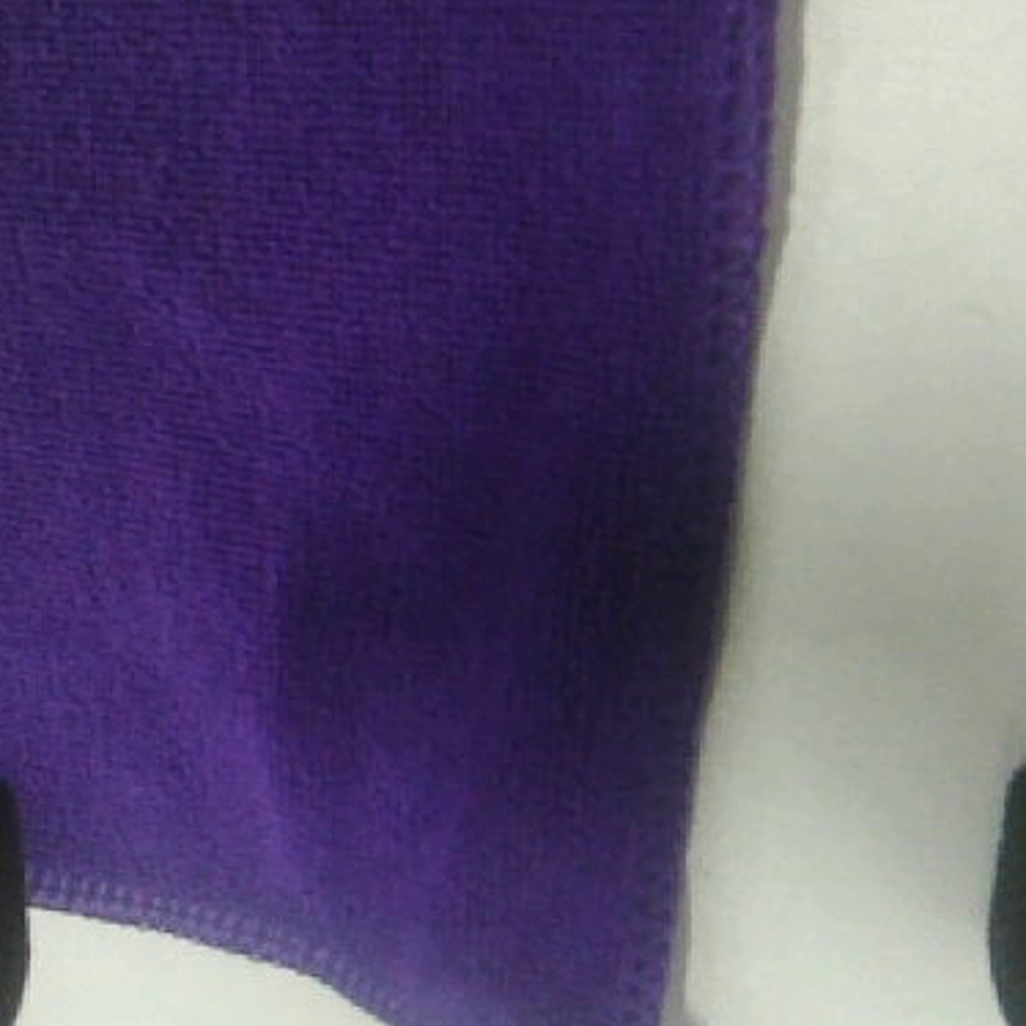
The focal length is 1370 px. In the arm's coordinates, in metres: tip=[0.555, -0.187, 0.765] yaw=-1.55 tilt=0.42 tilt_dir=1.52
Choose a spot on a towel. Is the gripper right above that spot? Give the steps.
Towel: pixel (193, 325)
Spot straight below the gripper: (595, 756)
Error right in the image ~ -0.046 m
Error up in the image ~ 0.040 m
Image right, in the arm's axes = (cos(yaw), sin(yaw)) = (cos(-1.55), sin(-1.55)) = (0.021, -1.000)
Image up, in the arm's axes = (-sin(yaw), cos(yaw)) = (1.000, 0.021)
Move = error right * image right + error up * image up = -0.046 * (0.021, -1.000) + 0.040 * (1.000, 0.021) = (0.039, 0.047) m
Goal = tip + move = (0.555, -0.187) + (0.039, 0.047) = (0.594, -0.140) m
Distance to move = sqrt(0.039**2 + 0.047**2) = 0.061 m
Lined up (within 0.02 m)? 0.061 >= 0.02, so no
